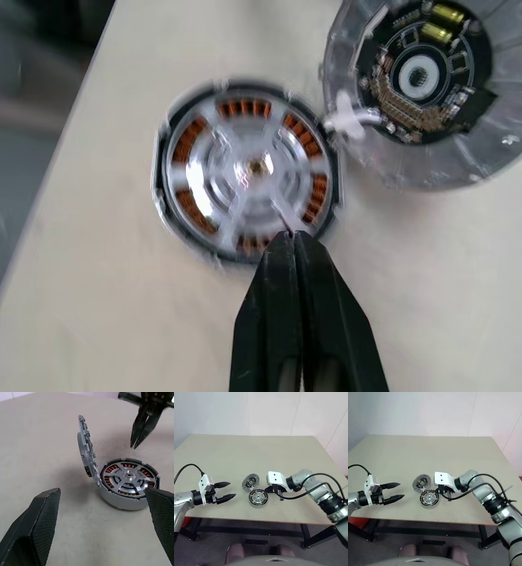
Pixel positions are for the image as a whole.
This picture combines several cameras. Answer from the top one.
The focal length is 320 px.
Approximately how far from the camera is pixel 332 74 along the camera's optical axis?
14.2cm

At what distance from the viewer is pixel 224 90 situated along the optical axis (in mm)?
155

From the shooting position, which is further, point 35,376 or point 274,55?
point 274,55

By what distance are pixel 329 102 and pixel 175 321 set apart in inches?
4.66

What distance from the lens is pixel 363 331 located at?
0.208ft

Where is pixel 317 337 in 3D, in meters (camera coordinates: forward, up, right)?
(0.061, -0.027, 0.011)

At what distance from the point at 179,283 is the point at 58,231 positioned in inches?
2.26

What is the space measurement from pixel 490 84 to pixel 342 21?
0.061 m

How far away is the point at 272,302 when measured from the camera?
0.067 meters

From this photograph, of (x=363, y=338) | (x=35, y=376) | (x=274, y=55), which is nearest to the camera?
(x=363, y=338)

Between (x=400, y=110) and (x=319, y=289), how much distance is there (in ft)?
0.322

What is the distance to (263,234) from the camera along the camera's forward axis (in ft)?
0.469

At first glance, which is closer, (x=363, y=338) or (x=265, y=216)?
(x=363, y=338)

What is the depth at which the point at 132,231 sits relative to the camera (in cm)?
14.6

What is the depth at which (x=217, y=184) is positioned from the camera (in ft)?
0.479

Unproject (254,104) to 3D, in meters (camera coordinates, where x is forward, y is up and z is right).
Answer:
(0.158, 0.045, -0.001)

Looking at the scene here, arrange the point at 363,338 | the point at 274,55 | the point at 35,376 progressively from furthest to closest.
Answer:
the point at 274,55, the point at 35,376, the point at 363,338

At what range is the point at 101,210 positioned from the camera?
14.6 cm

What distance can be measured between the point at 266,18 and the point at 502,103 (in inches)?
5.80

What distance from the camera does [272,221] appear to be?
0.477 ft

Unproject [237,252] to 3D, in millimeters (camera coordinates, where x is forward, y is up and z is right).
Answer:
(138, -24, -8)

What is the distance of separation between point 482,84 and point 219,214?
115mm

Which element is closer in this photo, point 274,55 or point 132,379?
point 132,379
